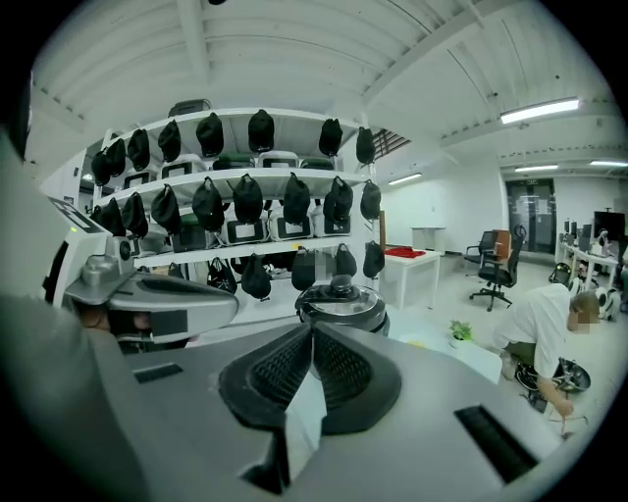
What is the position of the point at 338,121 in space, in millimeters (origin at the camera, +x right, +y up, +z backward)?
(163, 808, -745)

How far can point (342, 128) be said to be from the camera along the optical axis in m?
0.900

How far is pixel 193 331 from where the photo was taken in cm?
8.7

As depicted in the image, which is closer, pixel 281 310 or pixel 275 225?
pixel 281 310

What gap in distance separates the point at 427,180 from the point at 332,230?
423.0cm

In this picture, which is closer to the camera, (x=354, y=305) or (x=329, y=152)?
(x=354, y=305)

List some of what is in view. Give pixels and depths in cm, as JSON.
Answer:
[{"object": "cooker", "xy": [341, 304], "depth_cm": 35.4}]

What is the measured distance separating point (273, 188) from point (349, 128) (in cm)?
73.1

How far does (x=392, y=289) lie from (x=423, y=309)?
1.892ft

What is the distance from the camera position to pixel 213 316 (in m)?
0.104

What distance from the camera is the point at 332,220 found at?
0.844 metres

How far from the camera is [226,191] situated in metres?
0.907

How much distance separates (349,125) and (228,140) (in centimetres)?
91.6

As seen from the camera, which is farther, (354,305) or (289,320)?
(289,320)

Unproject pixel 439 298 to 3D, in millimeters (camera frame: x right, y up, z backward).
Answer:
(1940, -742, -1787)

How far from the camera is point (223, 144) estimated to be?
25.42 inches

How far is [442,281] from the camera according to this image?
2293 mm

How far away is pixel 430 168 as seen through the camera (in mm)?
3169
